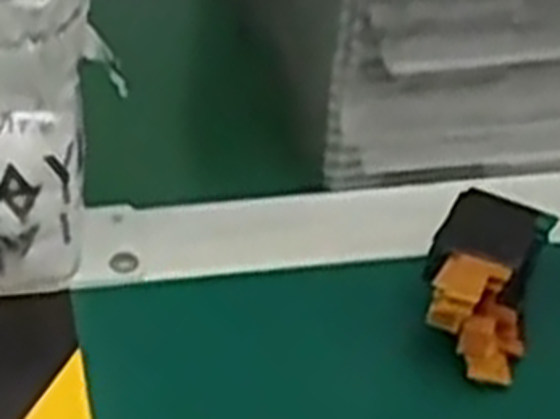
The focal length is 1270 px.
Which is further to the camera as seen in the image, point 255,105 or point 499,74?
point 255,105

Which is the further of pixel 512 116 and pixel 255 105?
pixel 255 105

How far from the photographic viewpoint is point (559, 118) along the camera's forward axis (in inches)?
20.00

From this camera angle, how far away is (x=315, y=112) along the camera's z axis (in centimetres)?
49.4

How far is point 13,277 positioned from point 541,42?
21.4 cm

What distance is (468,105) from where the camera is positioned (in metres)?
0.496

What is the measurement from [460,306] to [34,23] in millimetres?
160

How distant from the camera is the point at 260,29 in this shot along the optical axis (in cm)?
57.6

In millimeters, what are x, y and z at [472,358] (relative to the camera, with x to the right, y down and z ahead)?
(62, 48, 418)

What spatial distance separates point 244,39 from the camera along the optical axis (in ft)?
1.986

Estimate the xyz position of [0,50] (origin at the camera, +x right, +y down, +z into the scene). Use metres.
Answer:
(-0.084, -0.048, 0.380)

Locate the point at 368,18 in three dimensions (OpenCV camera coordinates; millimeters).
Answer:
(32, -70, 473)

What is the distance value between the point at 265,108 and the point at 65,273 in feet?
0.499

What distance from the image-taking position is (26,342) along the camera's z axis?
17.46 inches

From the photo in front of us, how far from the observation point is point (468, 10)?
1.547 feet

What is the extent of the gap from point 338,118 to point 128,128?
359 mm

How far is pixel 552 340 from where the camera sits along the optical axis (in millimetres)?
452

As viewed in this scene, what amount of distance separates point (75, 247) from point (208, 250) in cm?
5.3

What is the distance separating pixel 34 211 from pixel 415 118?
6.17 inches

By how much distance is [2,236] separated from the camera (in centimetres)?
42.1
